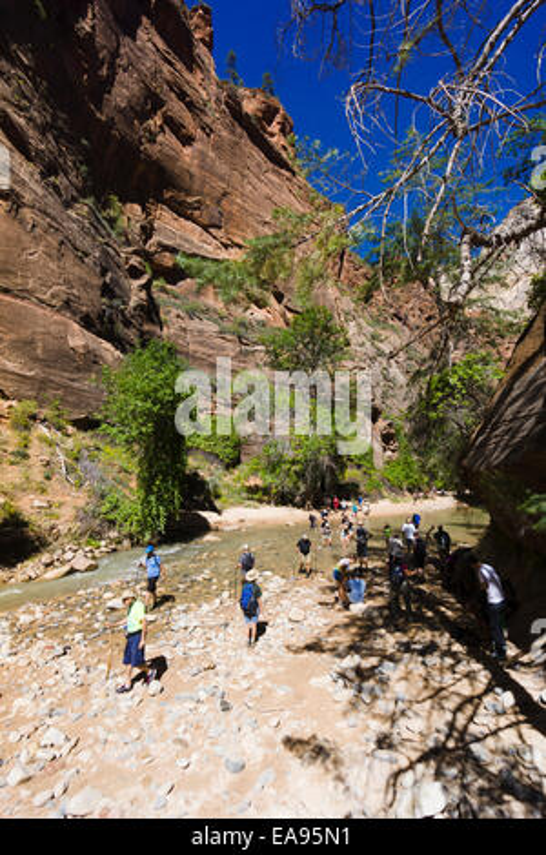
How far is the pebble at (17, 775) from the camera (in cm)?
374.3
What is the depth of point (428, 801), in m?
3.05
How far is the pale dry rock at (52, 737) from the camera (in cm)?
420.7
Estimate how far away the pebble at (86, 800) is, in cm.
334.2
